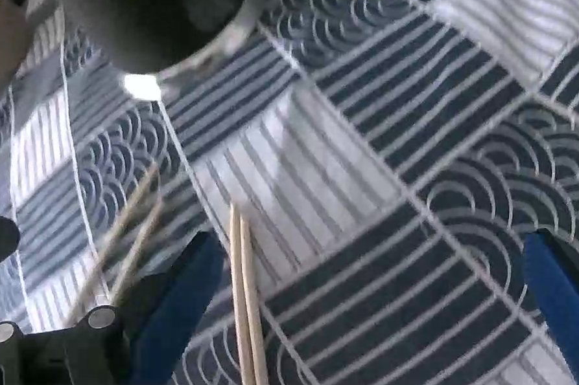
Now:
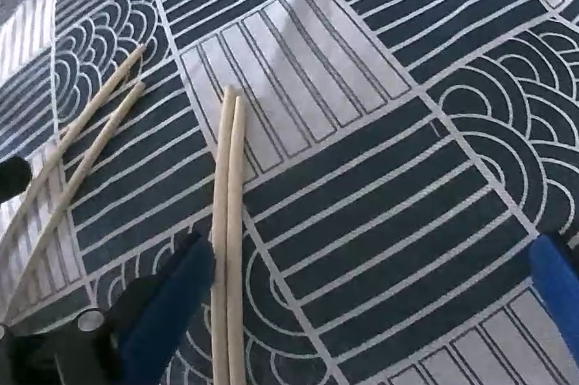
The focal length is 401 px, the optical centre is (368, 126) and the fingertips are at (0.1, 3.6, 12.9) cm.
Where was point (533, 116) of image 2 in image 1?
[514, 205]
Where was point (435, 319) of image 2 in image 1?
out of view
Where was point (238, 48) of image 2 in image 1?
[244, 164]
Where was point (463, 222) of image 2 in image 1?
[455, 309]
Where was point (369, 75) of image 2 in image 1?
[363, 182]
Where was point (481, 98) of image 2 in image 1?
[465, 196]
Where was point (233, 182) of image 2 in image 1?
[248, 290]
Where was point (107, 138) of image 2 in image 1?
[141, 251]
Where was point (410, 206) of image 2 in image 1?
[408, 300]
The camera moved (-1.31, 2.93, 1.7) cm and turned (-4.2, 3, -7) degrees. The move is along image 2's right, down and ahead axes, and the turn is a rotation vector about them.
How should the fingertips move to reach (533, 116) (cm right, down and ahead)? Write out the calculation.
Same point in image 1: (514, 205)
Lens distortion: too large to triangulate
Depth ≈ 13.5 cm
Right of the camera ≈ 5.9 cm
Down from the camera ≈ -0.4 cm
From the fingertips = (right, down, depth) − fingertips = (5.9, -0.4, 13.5) − (0.1, 3.6, 12.9) = (5.8, -4.0, 0.6) cm
If I closed now, would that point be between the fingertips? no
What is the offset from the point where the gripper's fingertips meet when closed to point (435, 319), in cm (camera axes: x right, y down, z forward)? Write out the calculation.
Same point in image 1: out of view, so can't triangulate
Depth ≈ 10.7 cm
Right of the camera ≈ 2.0 cm
Down from the camera ≈ 5.7 cm
From the fingertips = (right, down, depth) − fingertips = (2.0, 5.7, 10.7) − (0.1, 3.6, 12.9) = (1.9, 2.1, -2.2) cm
If I closed now, would that point be between the fingertips? maybe
